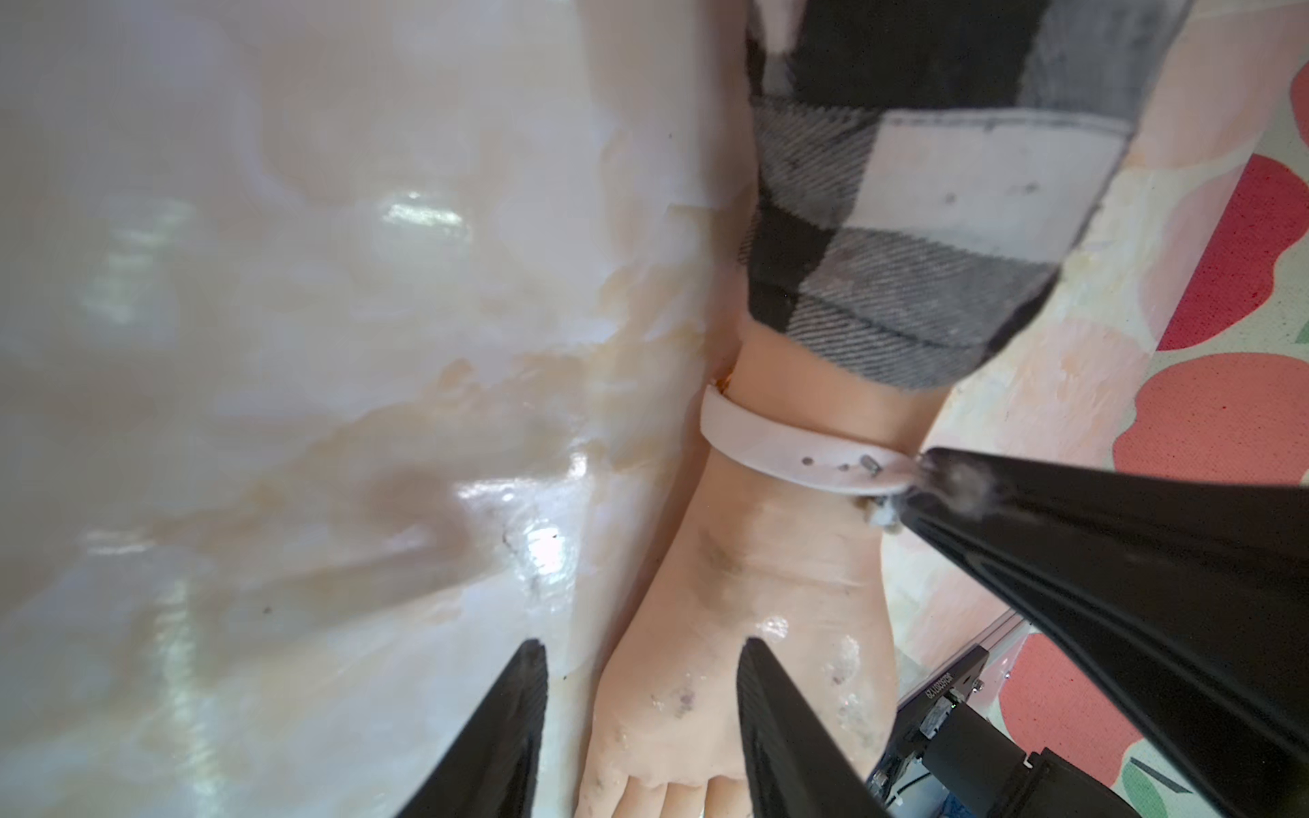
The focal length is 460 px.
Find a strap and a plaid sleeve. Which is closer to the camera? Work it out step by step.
Strap: at (834, 464), depth ≈ 10.2 cm
Plaid sleeve: at (948, 117), depth ≈ 6.4 cm
Depths: 6.4 < 10.2
Closer: plaid sleeve
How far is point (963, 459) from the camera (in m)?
0.103
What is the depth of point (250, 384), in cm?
7.1
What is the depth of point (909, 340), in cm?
8.7
